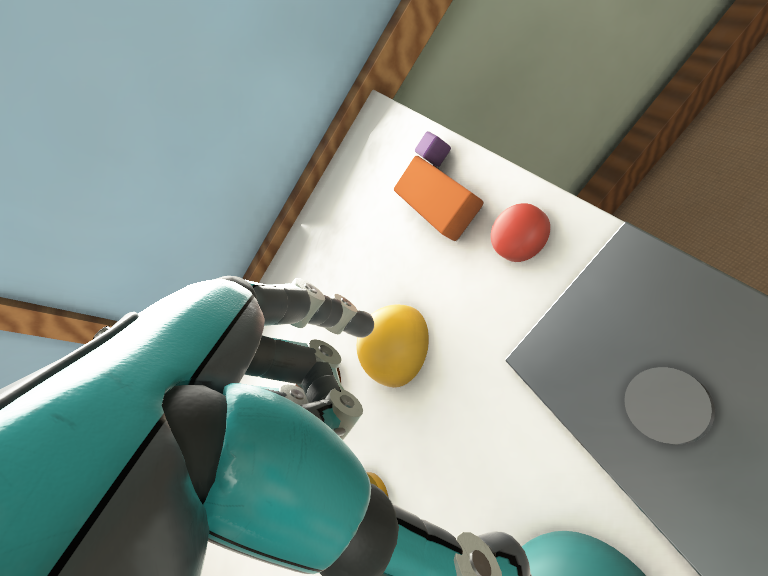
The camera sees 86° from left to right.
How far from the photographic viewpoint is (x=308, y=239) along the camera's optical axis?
676 millimetres

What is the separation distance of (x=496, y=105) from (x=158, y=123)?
659 mm

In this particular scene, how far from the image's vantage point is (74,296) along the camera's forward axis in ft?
2.227

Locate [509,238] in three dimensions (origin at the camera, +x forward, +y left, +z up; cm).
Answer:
(35.2, -10.8, 4.2)

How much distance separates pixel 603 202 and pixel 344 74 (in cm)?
74.5

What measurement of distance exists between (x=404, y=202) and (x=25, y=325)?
2.089 feet

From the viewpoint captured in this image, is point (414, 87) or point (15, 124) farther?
point (414, 87)

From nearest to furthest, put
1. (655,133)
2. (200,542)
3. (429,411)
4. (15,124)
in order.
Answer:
1. (200,542)
2. (429,411)
3. (15,124)
4. (655,133)

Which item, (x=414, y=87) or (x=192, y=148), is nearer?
(x=192, y=148)

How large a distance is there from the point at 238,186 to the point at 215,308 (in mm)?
674

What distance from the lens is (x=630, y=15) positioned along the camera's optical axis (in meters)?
0.898

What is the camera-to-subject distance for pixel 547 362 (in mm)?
313

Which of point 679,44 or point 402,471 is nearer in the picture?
point 402,471

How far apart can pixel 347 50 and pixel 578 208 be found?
1.577ft

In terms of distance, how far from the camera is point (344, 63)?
0.648m

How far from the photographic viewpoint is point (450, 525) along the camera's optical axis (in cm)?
34.0

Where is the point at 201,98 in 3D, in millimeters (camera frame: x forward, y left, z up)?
(596, 265, 275)

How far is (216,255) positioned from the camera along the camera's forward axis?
74.0cm

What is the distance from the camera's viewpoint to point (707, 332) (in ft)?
0.806

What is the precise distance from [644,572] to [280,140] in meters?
0.677

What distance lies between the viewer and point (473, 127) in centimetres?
89.4

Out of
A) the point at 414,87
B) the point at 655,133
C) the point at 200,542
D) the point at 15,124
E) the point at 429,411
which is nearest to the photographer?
the point at 200,542

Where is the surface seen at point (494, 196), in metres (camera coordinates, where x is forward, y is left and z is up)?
(0.407, -0.110, 0.091)
